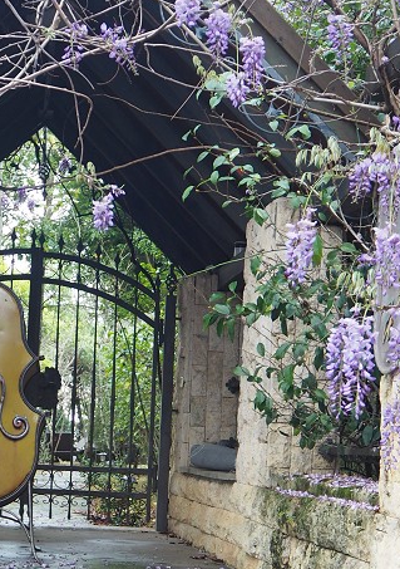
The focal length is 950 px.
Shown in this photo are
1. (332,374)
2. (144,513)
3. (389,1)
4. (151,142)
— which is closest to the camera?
(332,374)

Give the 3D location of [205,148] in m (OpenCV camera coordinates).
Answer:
(0.02, -0.64, 4.72)

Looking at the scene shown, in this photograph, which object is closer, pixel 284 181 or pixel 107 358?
pixel 284 181

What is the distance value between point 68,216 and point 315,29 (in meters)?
3.78

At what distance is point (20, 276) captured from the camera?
6.64 m

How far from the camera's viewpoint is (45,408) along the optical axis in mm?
6770

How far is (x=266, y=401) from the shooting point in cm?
398

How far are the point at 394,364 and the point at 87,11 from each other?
2.38 meters

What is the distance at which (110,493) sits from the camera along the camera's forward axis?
665 cm

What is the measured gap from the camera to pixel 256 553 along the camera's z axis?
4314 millimetres

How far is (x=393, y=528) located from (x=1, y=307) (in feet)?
7.40

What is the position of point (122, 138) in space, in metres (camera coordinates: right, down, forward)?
(-0.46, -0.85, 5.71)

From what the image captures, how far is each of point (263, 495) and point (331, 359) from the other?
1.60m

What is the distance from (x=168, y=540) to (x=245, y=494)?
1.76 metres

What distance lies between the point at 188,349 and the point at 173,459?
80cm

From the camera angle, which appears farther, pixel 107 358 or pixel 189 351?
pixel 107 358

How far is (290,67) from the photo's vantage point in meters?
3.94

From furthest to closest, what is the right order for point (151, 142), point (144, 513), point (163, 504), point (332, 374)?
1. point (144, 513)
2. point (163, 504)
3. point (151, 142)
4. point (332, 374)

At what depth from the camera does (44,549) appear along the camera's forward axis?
5.20m

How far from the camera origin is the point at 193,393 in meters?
6.37

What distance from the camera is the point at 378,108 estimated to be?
353 centimetres

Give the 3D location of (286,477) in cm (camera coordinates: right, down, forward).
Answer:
(38, 85, 415)

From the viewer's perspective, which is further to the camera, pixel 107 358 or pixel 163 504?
pixel 107 358
